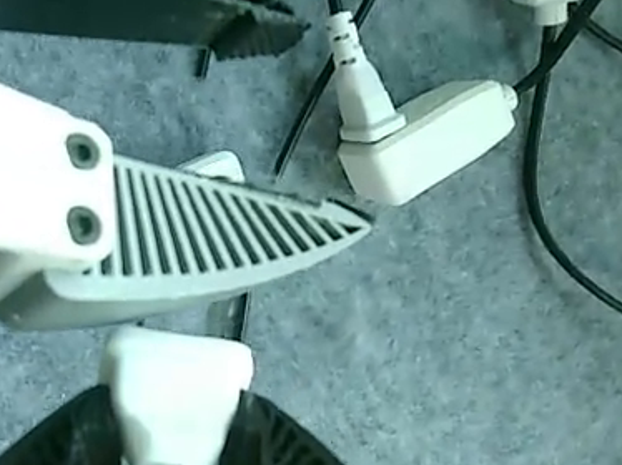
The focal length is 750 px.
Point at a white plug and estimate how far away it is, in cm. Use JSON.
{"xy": [458, 120], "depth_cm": 23.6}
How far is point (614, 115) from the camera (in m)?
0.288
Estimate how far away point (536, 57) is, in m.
0.275
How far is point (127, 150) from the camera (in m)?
0.235
